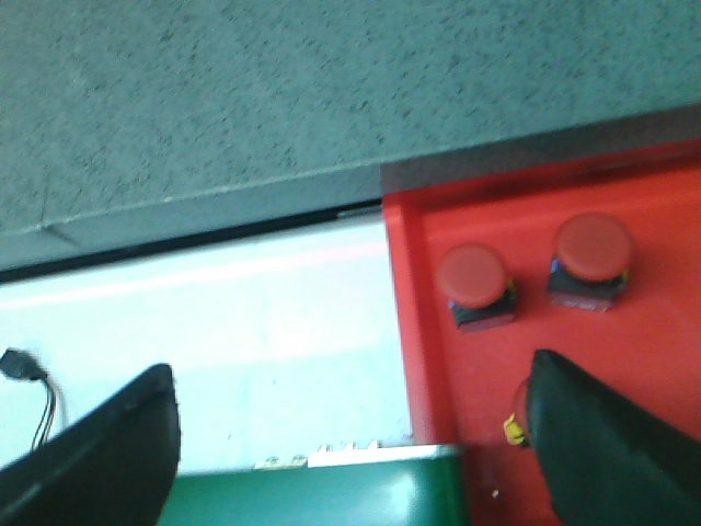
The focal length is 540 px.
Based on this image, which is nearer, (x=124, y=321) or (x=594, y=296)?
(x=594, y=296)

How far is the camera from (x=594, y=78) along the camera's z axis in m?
0.298

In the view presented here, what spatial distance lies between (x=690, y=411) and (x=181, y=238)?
0.374 metres

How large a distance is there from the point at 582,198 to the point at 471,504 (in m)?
0.207

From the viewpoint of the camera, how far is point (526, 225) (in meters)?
0.369

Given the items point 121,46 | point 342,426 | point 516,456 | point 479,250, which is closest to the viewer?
point 479,250

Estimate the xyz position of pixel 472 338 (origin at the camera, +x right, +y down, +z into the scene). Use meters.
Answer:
(0.081, 0.057, 0.351)

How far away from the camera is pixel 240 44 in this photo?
1.242 ft

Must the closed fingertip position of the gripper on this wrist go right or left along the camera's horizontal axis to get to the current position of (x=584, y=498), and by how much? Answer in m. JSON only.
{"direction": "right", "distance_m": 0.037}

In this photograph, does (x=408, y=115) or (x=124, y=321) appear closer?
(x=408, y=115)

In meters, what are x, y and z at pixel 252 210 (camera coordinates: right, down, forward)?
(-0.064, -0.026, 0.361)

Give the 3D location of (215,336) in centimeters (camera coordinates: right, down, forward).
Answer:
(-10.0, 6.5, 40.8)

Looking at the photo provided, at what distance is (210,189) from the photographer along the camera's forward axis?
0.339 metres

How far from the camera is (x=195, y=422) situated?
38.7 cm

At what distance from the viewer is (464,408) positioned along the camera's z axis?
1.100ft

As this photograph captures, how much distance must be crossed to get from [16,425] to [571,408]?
457 mm

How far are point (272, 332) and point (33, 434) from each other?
0.204 metres

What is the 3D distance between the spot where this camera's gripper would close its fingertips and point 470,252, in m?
0.192

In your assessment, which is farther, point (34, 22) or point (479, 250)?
point (34, 22)

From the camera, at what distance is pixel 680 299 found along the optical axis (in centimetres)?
32.7

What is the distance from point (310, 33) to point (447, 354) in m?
0.232

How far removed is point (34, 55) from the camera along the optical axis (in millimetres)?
432

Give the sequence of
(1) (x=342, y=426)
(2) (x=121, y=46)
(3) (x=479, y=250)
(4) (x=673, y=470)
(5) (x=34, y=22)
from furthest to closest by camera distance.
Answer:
(5) (x=34, y=22), (2) (x=121, y=46), (1) (x=342, y=426), (3) (x=479, y=250), (4) (x=673, y=470)

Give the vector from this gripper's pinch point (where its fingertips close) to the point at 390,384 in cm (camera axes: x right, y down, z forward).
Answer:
(2.6, 5.7, 24.3)

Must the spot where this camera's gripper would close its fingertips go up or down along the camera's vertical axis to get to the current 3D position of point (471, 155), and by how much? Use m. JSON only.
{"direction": "up", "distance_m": 0.087}

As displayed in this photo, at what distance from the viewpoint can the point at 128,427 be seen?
89 mm

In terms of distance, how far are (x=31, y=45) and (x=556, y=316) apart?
1.470 ft
